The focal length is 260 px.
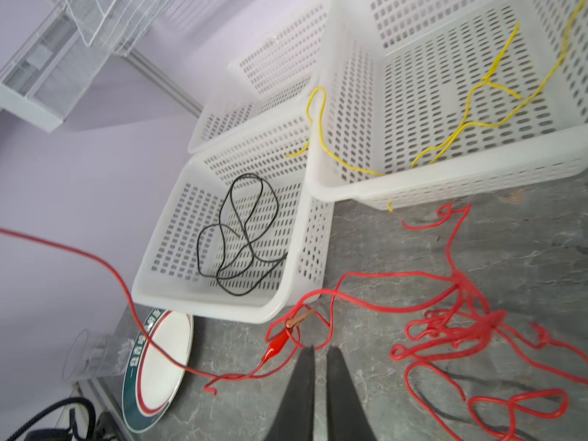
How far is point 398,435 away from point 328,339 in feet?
0.341

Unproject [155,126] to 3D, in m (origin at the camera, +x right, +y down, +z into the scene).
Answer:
(-0.408, -0.264, 0.812)

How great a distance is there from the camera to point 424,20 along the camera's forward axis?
362mm

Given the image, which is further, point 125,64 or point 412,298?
point 125,64

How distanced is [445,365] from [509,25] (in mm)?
380

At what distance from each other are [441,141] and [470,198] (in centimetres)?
7.6

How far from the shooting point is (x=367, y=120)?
13.83 inches

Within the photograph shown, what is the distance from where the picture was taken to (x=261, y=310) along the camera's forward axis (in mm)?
238

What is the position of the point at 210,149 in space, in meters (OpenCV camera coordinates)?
(-0.150, -0.123, 0.485)

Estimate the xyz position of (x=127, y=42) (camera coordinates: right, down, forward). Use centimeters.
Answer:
(-33.6, -34.0, 55.5)

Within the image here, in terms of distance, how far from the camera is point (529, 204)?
217 millimetres

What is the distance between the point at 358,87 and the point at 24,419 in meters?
0.932

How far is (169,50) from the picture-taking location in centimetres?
71.8

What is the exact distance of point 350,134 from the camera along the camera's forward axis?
0.318m

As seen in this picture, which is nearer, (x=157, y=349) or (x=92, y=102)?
(x=157, y=349)

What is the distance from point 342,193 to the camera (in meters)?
0.224

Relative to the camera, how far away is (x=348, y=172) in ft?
0.966

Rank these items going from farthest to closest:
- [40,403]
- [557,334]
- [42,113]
[40,403] → [42,113] → [557,334]

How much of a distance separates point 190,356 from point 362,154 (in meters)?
0.410

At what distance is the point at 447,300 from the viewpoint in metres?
0.232

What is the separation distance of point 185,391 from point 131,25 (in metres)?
0.591

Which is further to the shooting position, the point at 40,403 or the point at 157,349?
the point at 40,403

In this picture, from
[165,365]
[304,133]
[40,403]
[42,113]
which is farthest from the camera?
[40,403]
